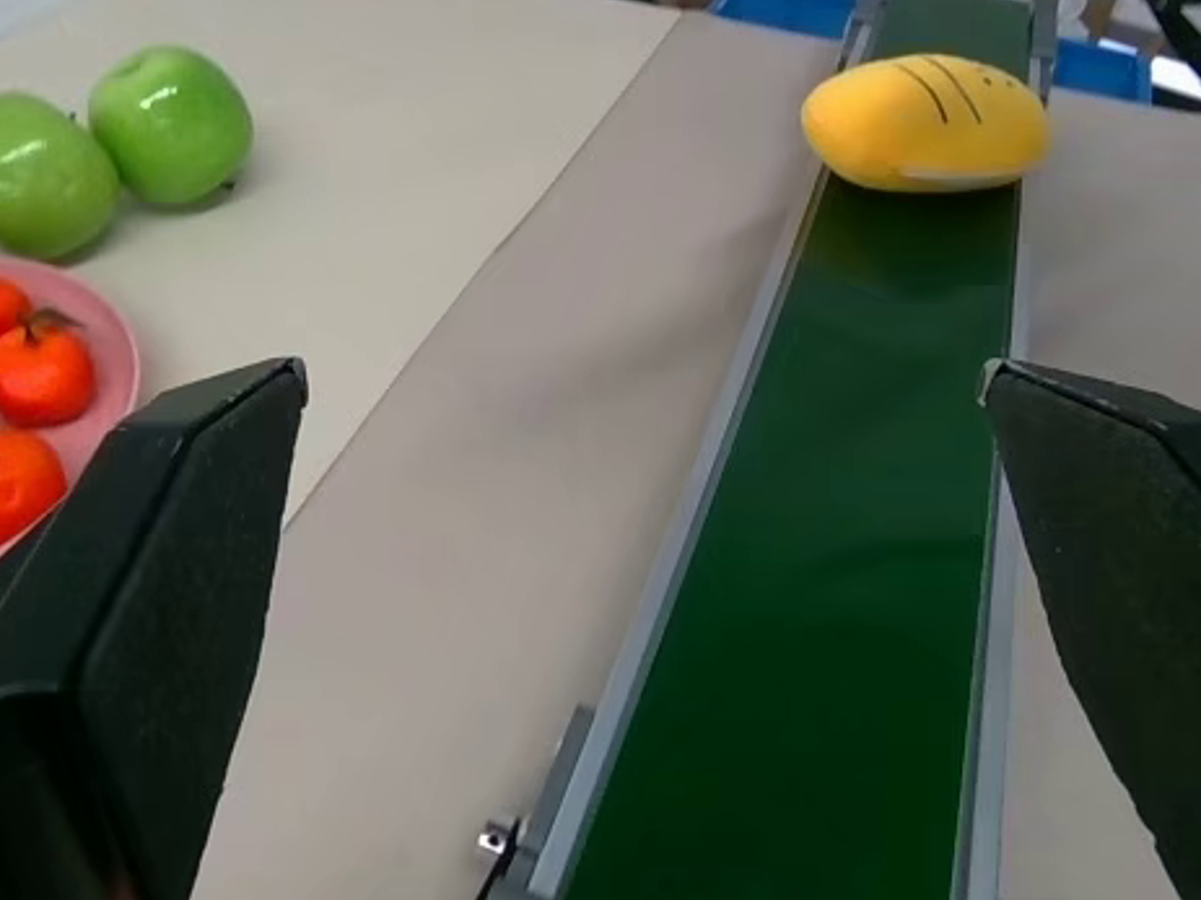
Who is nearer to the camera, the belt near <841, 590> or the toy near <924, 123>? belt
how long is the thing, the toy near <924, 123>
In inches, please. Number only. 4.0
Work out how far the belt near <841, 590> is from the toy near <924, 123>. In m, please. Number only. 0.209
